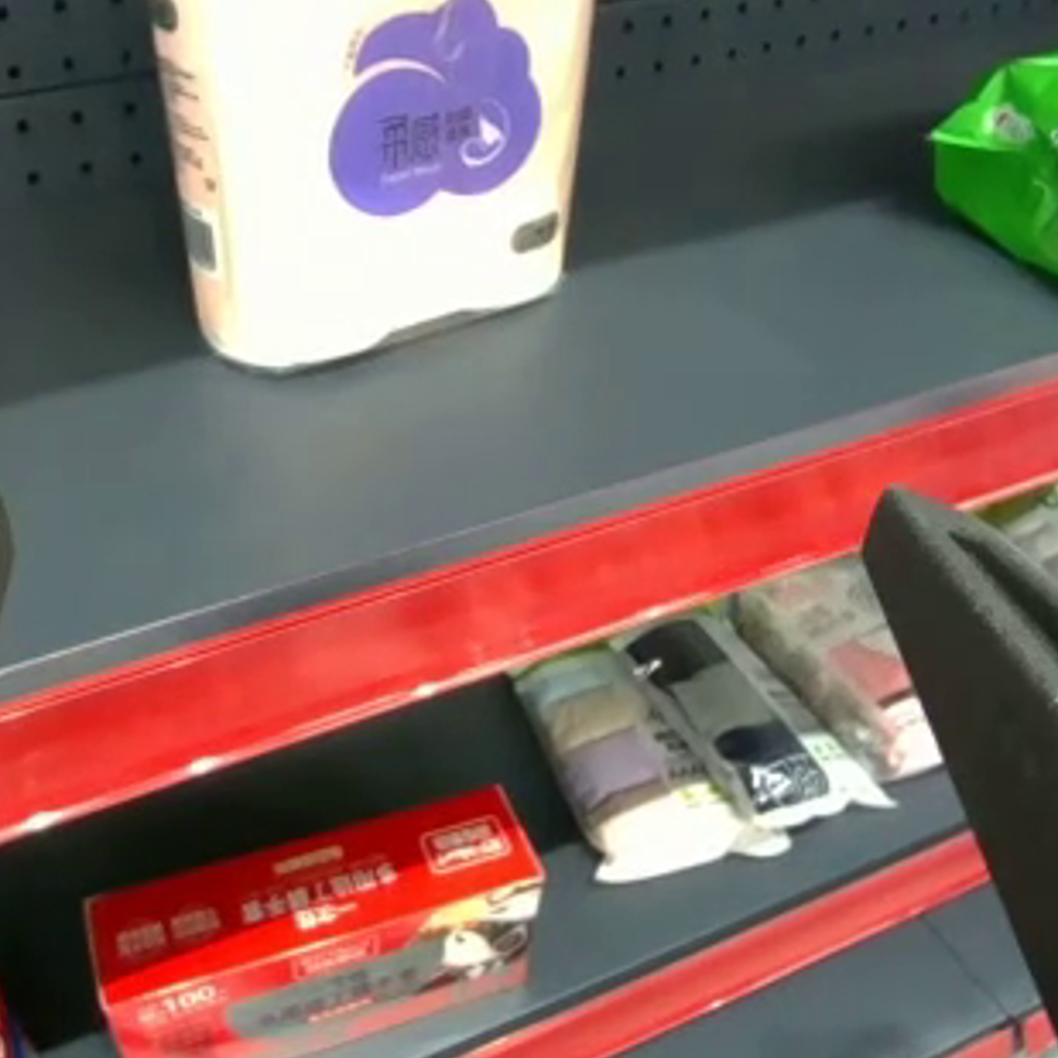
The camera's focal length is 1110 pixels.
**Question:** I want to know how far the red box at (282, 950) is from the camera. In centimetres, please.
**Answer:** About 57.9 centimetres.

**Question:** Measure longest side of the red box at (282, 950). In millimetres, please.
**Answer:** About 241 millimetres.

